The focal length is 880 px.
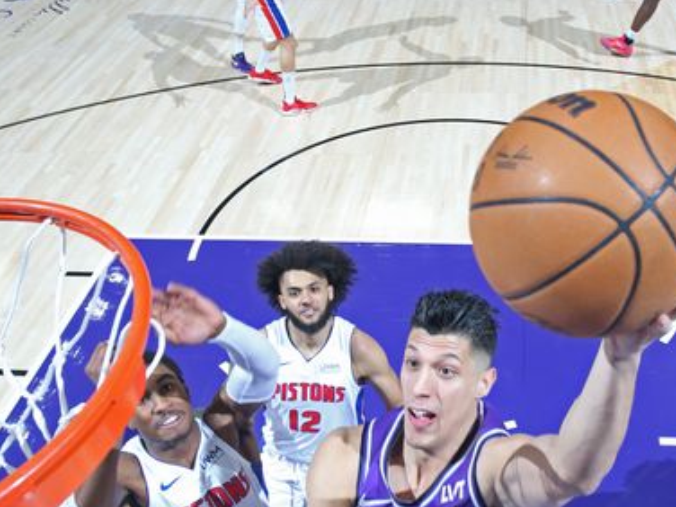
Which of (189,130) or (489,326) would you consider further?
(189,130)

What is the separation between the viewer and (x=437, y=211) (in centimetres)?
581

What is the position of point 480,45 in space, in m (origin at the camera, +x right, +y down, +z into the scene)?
(1.32, -1.90, 8.05)

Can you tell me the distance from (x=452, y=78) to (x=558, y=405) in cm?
401

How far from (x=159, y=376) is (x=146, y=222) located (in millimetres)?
3445

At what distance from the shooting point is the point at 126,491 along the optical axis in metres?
2.66

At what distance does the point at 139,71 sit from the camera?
8.13 metres

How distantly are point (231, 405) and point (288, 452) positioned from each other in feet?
1.52

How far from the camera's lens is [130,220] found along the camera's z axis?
19.7 ft

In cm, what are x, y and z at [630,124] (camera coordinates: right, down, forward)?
(71, -31, 210)

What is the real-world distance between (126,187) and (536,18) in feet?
14.5

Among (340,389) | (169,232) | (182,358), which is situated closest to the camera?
(340,389)

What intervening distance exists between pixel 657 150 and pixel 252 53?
6.56 meters

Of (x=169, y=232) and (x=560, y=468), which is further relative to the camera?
(x=169, y=232)

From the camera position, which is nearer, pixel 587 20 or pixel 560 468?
pixel 560 468

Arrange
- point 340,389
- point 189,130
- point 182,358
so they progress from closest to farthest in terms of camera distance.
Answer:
point 340,389 < point 182,358 < point 189,130

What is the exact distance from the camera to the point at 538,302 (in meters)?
2.06

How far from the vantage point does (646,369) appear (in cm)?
445

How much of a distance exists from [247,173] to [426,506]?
14.9 feet

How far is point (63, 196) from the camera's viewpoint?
20.8 ft

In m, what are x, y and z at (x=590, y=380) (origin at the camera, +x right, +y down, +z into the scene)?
(0.52, 0.26, 1.78)

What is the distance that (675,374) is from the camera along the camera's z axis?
4.37 m

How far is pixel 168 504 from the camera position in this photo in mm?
2659
